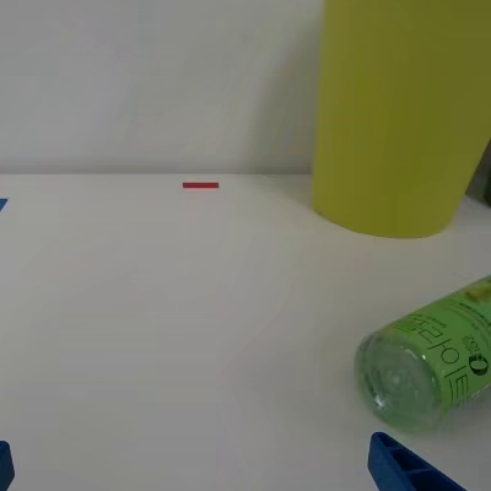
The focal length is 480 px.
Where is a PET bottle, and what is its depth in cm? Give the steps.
Position in the image: (431, 354)
Edges: (414, 311), (461, 404)
Size in pixels = √((461 - 414)² + (404 - 311)²) = 104 px
Real size ≈ 6.1 cm
Distance from the camera = focal length × real size / size in pixels = 480 × 6.1 / 104 = 28.2 cm
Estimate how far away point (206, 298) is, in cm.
40.9
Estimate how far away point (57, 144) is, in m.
0.62
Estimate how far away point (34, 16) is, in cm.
53.8
